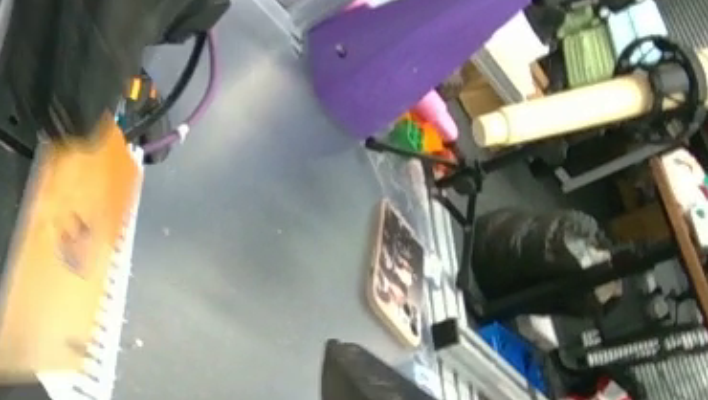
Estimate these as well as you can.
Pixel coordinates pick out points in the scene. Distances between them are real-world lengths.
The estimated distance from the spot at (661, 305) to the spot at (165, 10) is 3889 millimeters.
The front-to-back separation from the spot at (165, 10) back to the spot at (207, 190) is 443 millimeters.
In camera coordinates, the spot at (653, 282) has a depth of 3769 millimeters.
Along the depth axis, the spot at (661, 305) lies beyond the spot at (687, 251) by 915 millimeters.
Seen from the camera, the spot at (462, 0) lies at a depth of 783 millimeters.
